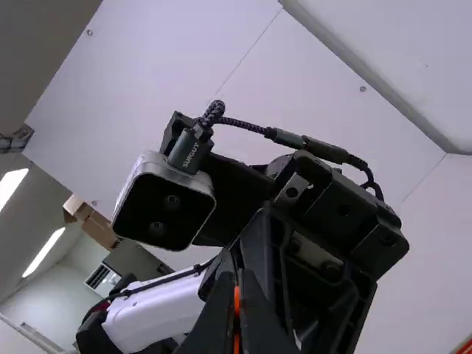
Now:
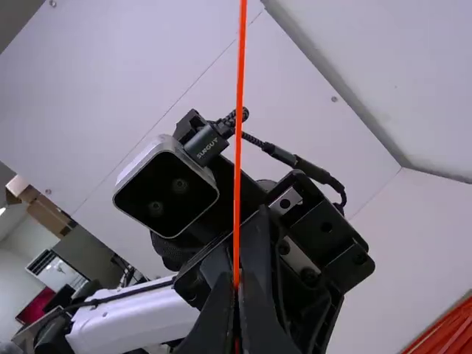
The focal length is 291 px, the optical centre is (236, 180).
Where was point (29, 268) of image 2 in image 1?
[88, 282]
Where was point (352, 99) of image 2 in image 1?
[383, 87]
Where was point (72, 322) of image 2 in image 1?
[107, 311]
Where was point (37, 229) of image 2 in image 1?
[92, 245]
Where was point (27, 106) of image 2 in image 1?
[72, 126]
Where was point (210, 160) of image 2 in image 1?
moved
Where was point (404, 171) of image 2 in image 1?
[450, 157]
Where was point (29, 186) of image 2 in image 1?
[84, 204]
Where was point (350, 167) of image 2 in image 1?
[387, 158]
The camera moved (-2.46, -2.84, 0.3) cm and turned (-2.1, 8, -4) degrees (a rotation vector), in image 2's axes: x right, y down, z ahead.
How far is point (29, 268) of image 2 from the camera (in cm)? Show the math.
Match in image 1: (88, 282)
Lens distortion: small
With the camera's turn undone = (88, 282) rotated by (2.1, -8, 4) degrees = (28, 266)
Shift in y = 266 − 268 = -2 px, too small to triangulate
Depth ≈ 481.3 cm
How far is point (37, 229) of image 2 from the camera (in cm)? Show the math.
Match in image 1: (92, 245)
Lens distortion: small
With the camera's turn undone = (92, 245) rotated by (2.1, -8, 4) degrees = (34, 227)
Shift in x = 34 − 37 = -3 px, too small to triangulate
Depth ≈ 472.4 cm
